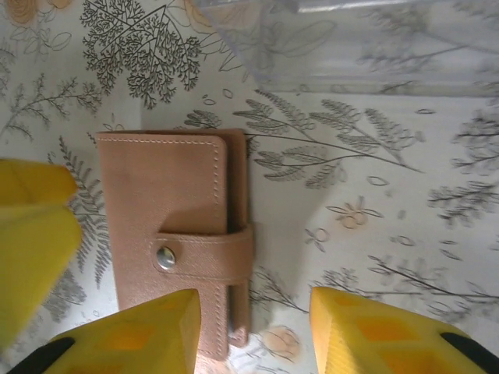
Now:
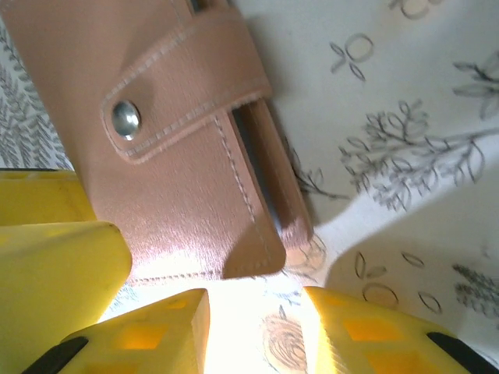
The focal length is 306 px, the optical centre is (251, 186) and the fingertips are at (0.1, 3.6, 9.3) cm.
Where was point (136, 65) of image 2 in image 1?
[183, 236]
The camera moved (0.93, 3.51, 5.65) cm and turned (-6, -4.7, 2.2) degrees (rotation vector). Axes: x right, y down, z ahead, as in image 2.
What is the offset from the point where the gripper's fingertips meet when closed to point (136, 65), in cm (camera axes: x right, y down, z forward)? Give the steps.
In image 1: (183, 236)
Lens distortion: small
Without the rotation = (183, 236) rotated by (6, 4.7, -2.2) degrees = (211, 205)
Parallax in y = 205 − 65 = 140 px
Pixels from centre = 205 − 186 = 19 px
Depth = (focal length × move down − pixels from centre × move ahead) / parallax = (306 × 3.51 − 19 × 5.65) / 140 = (1074.06 − 107.35) / 140 = 966.71 / 140 = 6.9 cm
Right of the camera = (x − centre x) × depth / focal length = (136 − 251) × 6.9 / 306 = -2.6 cm
Down from the camera = (y − centre y) × depth / focal length = (65 − 186) × 6.9 / 306 = -2.7 cm
Offset = (right, down, depth) − fingertips = (-2.6, -2.7, 6.9) − (0.1, 3.6, 9.3) = (-2.7, -6.3, -2.4) cm
Between the fingers? no
